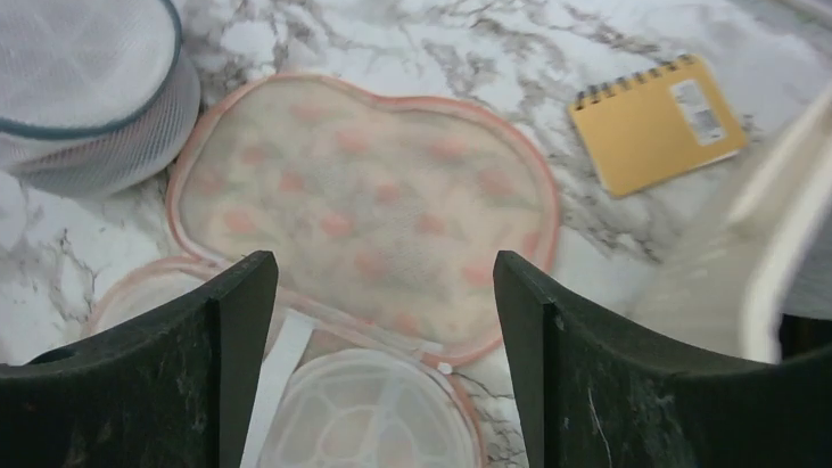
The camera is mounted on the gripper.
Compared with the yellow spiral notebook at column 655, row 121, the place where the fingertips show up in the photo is lower.
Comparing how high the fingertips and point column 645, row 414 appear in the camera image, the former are higher.
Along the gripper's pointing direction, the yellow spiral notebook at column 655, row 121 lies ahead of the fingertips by 19.3 cm.
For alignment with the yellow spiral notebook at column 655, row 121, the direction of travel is right.
